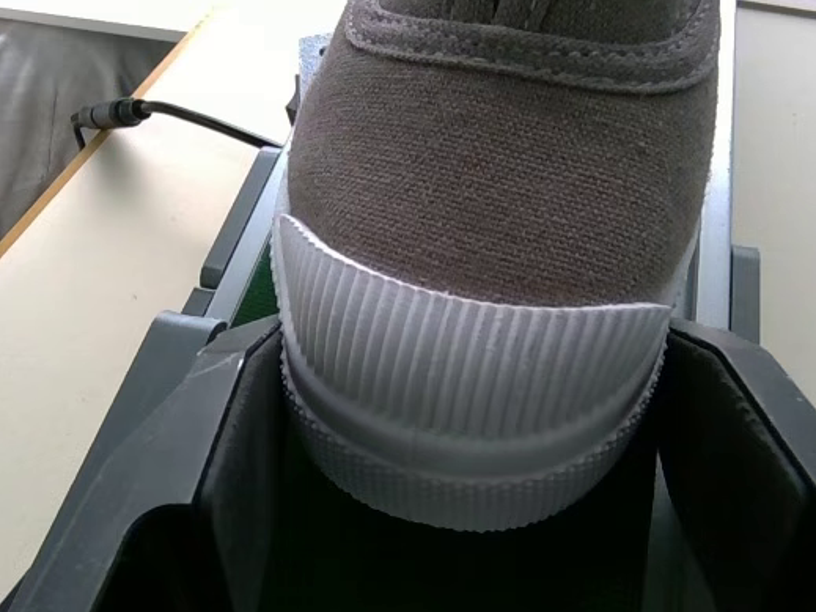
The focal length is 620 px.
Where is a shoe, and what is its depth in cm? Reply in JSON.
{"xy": [483, 235], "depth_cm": 7.0}
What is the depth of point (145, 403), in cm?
9.1
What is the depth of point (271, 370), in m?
0.084
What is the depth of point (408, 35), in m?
0.073
